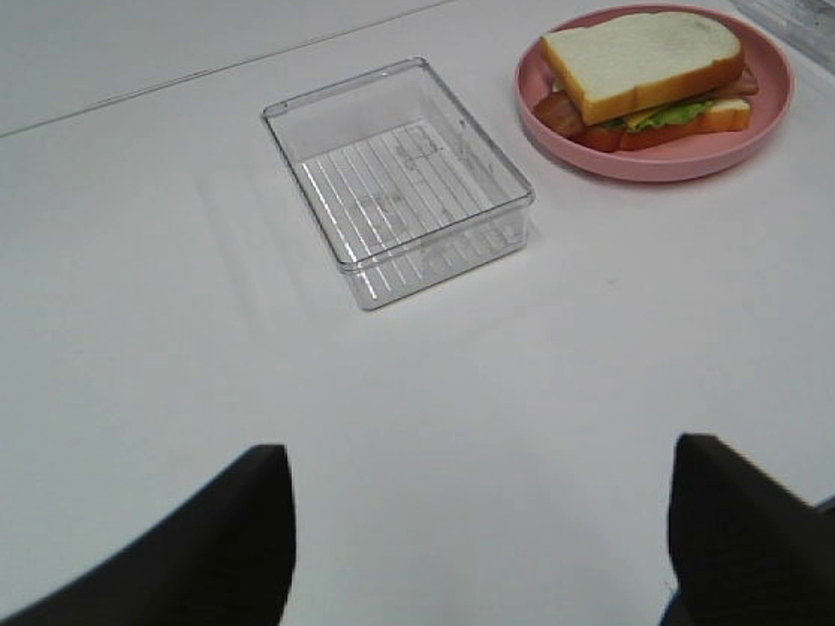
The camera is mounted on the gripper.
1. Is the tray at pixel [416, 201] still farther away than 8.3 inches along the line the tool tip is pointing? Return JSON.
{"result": true}
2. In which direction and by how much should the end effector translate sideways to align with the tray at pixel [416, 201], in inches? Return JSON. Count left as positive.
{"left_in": 1.5}
